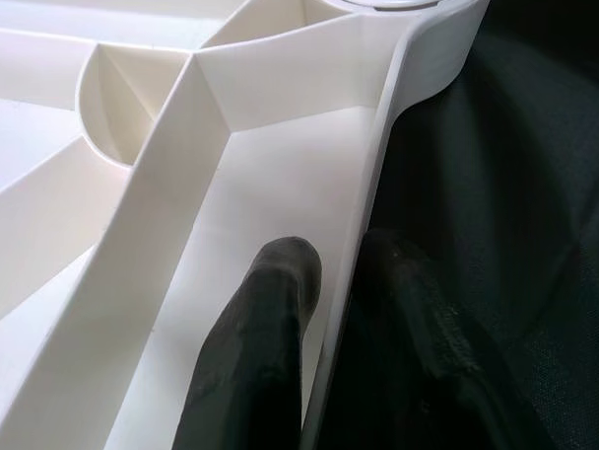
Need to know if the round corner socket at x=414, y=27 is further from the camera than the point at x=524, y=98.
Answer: no
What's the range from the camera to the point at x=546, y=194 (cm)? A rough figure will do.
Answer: about 12 cm
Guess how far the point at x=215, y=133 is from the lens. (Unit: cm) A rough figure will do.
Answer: about 16 cm
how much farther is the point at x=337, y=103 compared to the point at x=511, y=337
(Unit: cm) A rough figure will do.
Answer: about 5 cm
